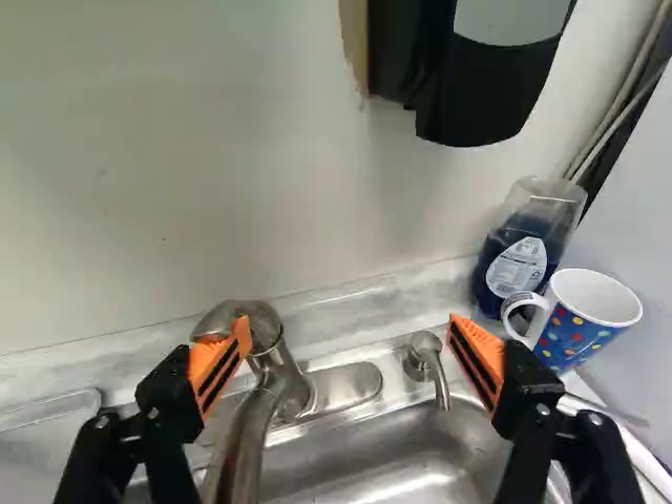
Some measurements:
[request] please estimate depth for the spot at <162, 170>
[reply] The z-distance from the camera to the spot at <162, 170> is 226 millimetres.
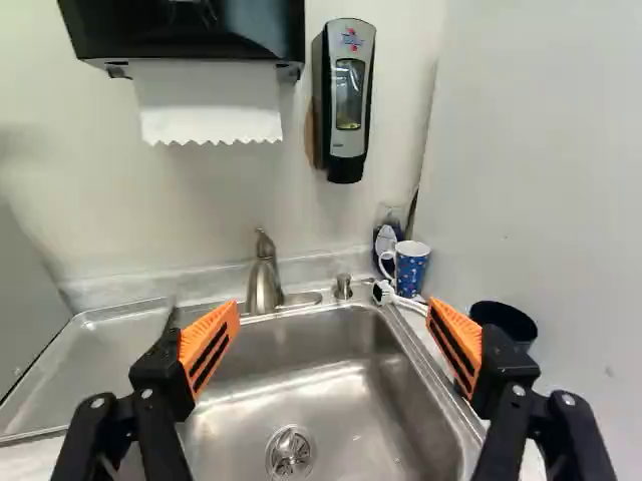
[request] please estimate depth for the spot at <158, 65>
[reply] The z-distance from the camera to the spot at <158, 65> is 317 millimetres.
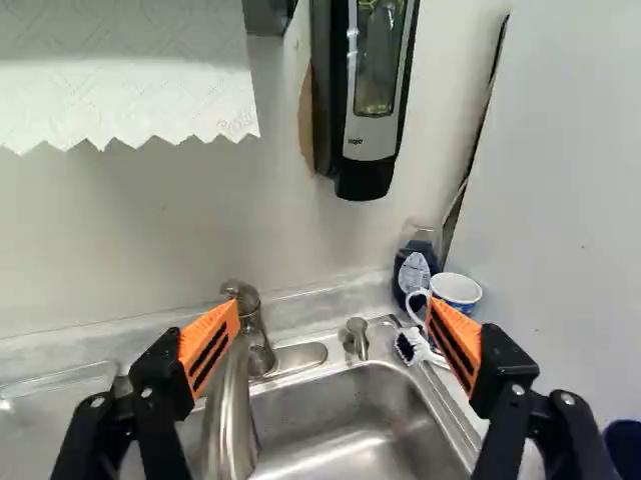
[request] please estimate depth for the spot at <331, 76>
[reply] The z-distance from the camera to the spot at <331, 76> is 286 millimetres.
